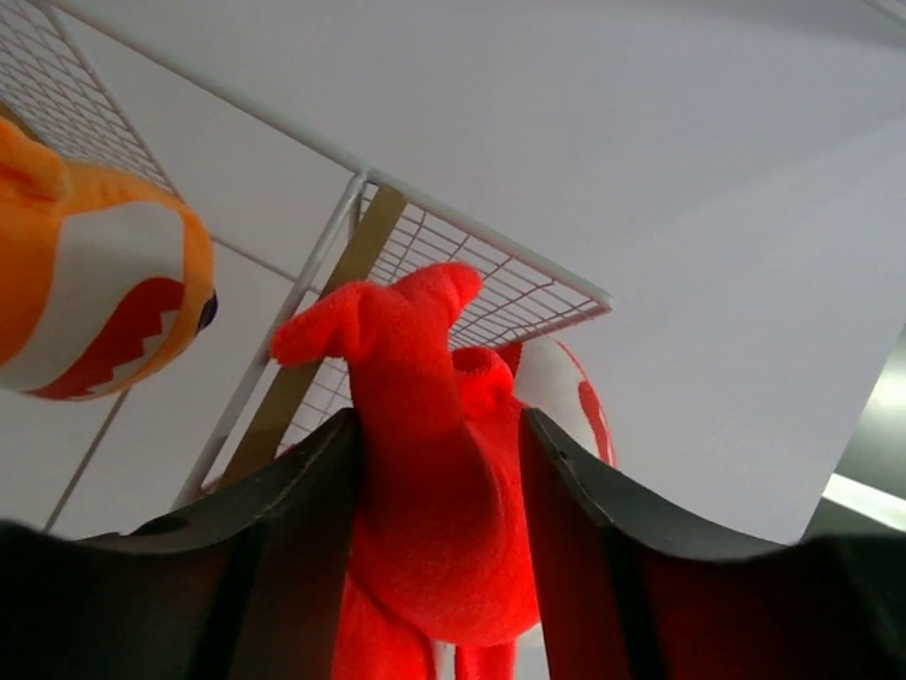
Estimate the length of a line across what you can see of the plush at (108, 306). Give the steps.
Real size ≈ 9.0 cm
Endpoints: (108, 169), (108, 393)
Size in pixels = 393 − 169 = 224 px
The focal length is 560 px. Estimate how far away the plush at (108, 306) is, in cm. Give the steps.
Distance from the camera = focal length × real size ÷ size in pixels = 560 × 9.0 ÷ 224 = 22.5 cm
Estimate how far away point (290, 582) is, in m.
0.082
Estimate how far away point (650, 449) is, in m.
0.566
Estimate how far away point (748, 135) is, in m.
0.566
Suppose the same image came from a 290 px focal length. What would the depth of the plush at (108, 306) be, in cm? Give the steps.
Distance from the camera = focal length × real size ÷ size in pixels = 290 × 9.0 ÷ 224 = 11.7 cm
